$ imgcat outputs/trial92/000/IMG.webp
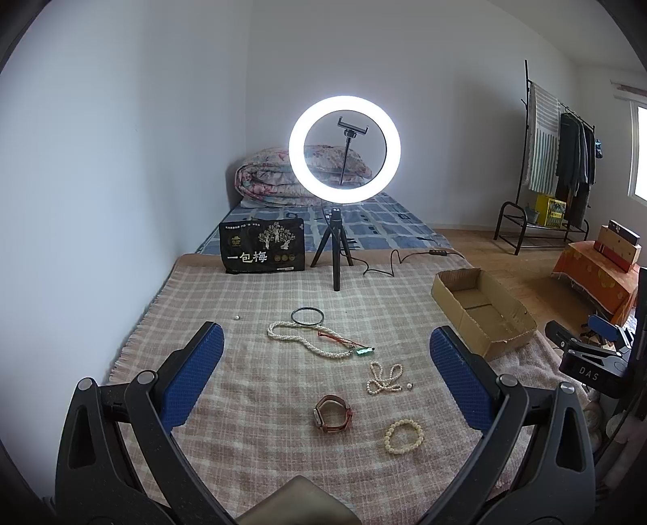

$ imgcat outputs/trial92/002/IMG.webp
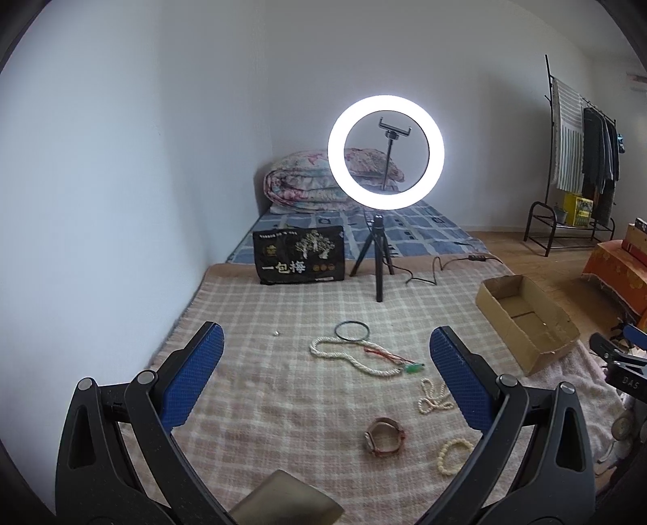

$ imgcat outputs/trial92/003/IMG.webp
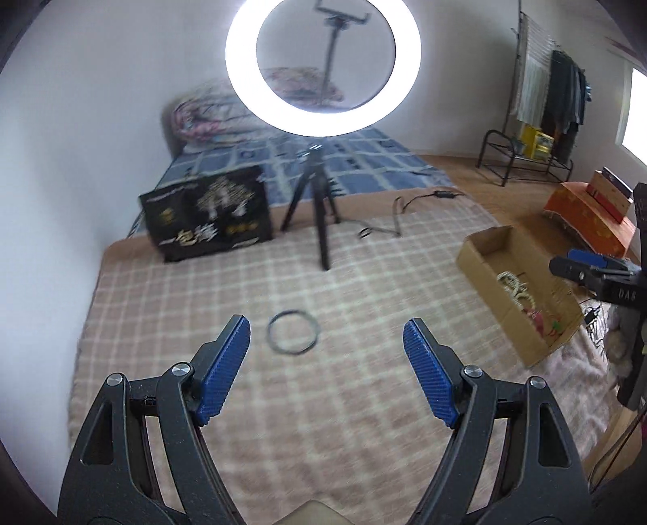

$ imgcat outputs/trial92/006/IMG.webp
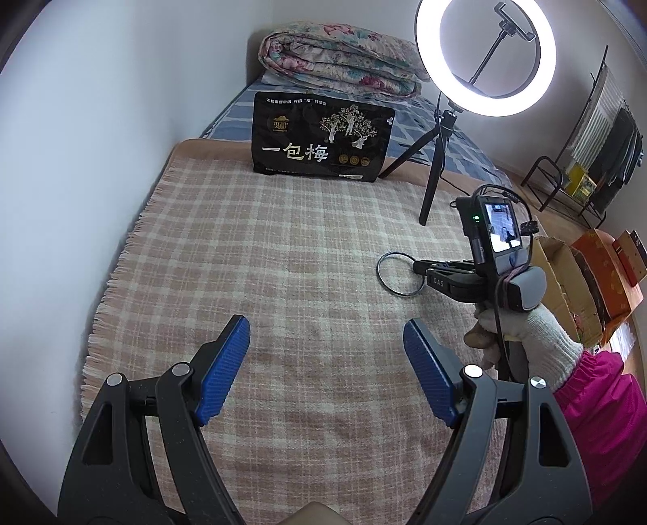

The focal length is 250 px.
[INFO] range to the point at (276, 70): 79 cm
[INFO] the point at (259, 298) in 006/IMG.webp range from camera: 27 cm
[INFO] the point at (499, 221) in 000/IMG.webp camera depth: 180 cm
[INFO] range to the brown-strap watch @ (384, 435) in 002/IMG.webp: 28 cm
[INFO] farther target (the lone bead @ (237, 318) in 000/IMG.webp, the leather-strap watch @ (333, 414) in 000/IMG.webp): The lone bead
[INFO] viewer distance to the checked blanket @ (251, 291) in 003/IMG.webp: 38 cm
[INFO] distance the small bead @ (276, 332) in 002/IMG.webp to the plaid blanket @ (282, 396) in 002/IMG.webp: 15 cm
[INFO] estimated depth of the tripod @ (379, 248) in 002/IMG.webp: 59 cm
